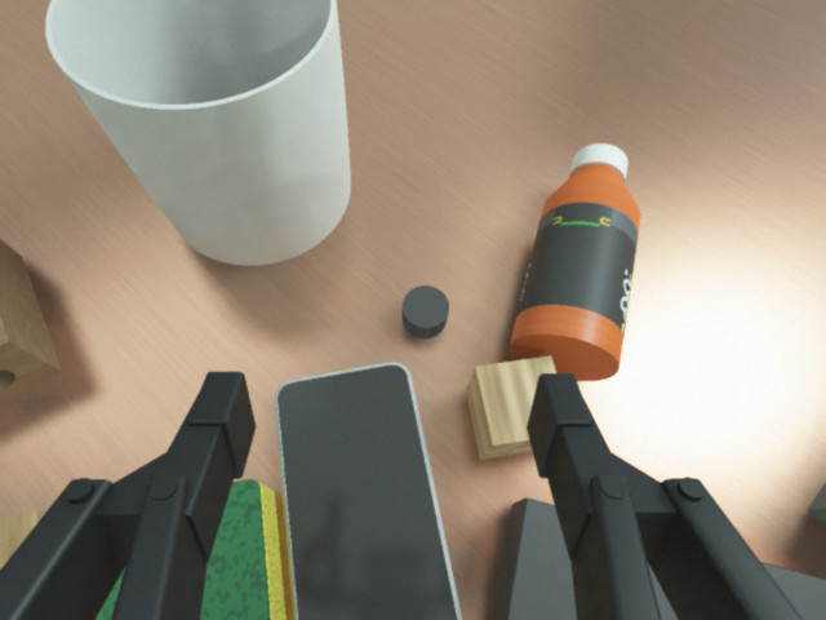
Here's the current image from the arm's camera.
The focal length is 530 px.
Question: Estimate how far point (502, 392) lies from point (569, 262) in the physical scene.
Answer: approximately 6.9 centimeters

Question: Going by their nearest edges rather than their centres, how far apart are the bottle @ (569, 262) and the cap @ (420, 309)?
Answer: approximately 3.4 centimeters

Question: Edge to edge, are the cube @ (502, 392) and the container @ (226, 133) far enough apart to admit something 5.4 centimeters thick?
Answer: yes

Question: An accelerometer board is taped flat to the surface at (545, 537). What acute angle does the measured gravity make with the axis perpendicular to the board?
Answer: approximately 0 degrees

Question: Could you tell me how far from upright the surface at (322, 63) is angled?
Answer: approximately 0 degrees

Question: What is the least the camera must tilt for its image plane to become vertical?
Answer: approximately 65 degrees

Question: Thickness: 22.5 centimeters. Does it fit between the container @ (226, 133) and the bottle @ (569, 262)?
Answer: no

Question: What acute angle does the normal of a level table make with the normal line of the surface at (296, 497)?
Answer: approximately 0 degrees

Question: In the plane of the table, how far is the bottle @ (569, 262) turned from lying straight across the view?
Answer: approximately 73 degrees

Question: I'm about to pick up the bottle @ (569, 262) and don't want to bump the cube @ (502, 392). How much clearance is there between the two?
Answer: approximately 0.4 centimeters

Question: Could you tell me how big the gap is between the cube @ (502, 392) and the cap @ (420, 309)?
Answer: approximately 3.3 centimeters

